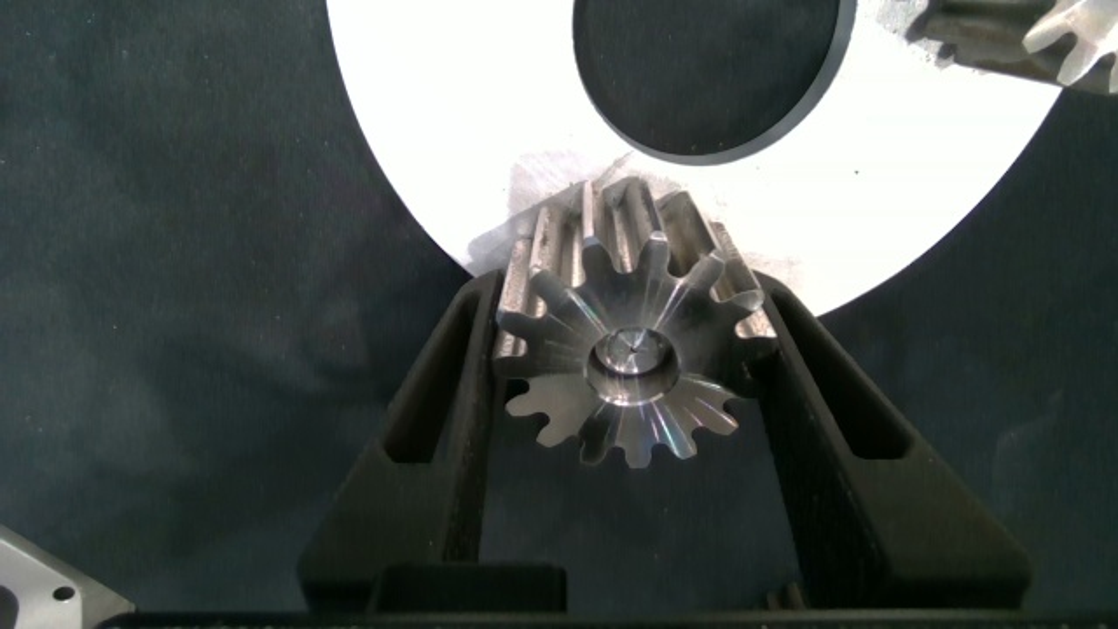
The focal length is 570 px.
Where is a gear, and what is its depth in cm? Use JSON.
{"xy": [631, 296], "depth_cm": 9.7}
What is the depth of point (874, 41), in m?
0.101
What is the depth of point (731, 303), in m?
0.096
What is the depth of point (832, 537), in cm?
7.5
